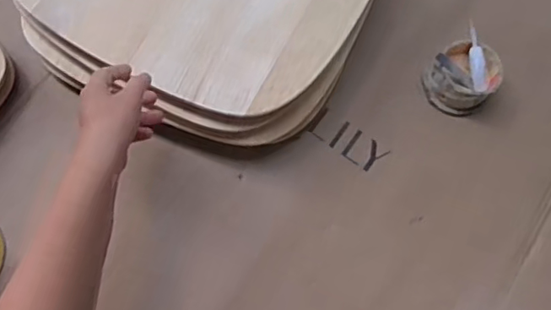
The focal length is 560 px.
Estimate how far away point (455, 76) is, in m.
0.739
